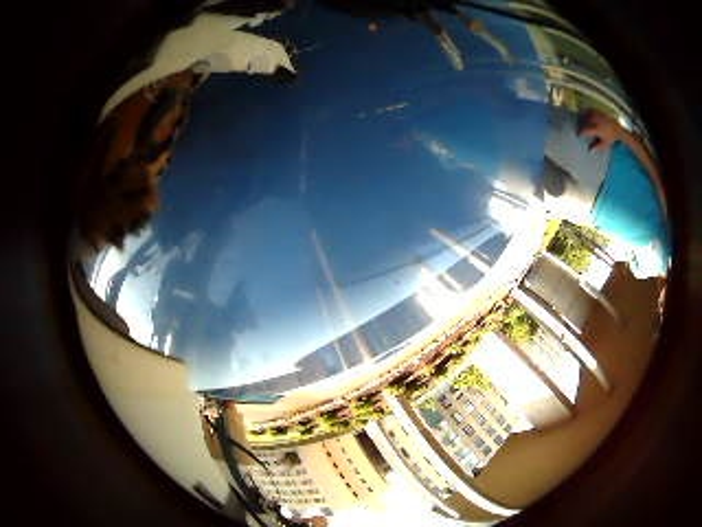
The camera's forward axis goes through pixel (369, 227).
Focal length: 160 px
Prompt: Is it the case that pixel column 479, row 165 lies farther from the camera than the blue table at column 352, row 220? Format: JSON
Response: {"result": true}

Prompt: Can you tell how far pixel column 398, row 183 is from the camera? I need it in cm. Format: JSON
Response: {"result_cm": 11.4}

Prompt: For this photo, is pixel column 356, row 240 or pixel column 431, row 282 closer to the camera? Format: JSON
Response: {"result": "pixel column 356, row 240"}

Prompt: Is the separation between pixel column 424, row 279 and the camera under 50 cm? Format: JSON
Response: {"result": true}

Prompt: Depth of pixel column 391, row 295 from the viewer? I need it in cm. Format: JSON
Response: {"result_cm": 18.8}

